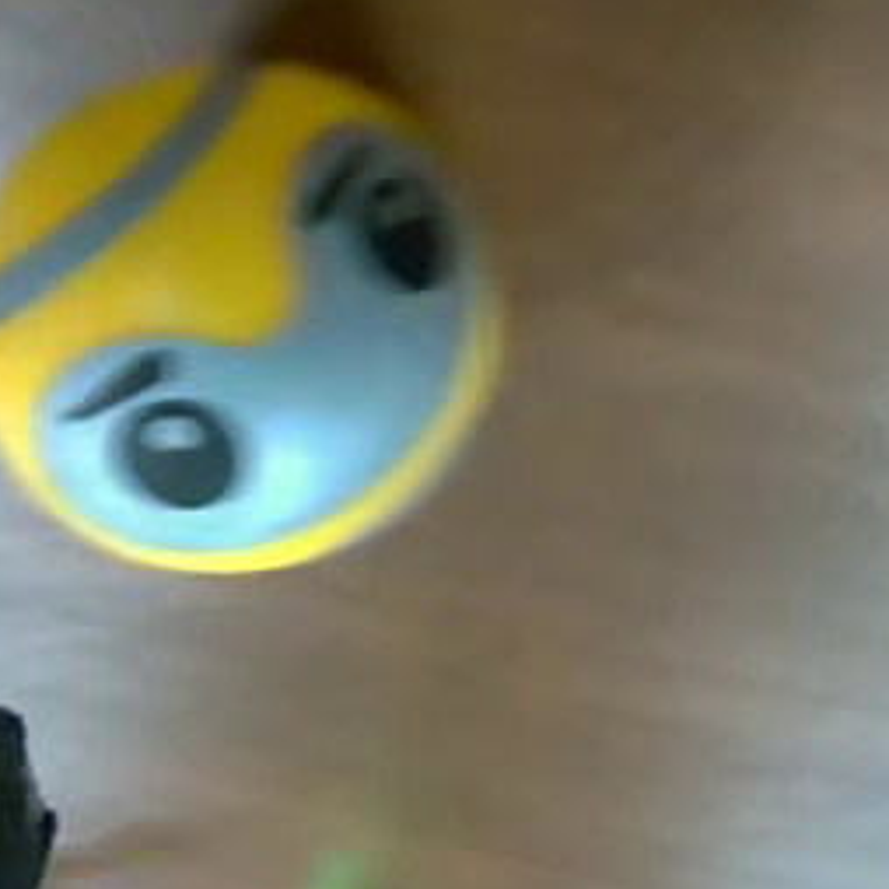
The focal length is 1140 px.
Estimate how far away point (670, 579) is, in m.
0.185
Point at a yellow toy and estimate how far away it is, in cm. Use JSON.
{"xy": [225, 295], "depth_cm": 10.1}
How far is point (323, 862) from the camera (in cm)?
23.5
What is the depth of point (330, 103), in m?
0.116
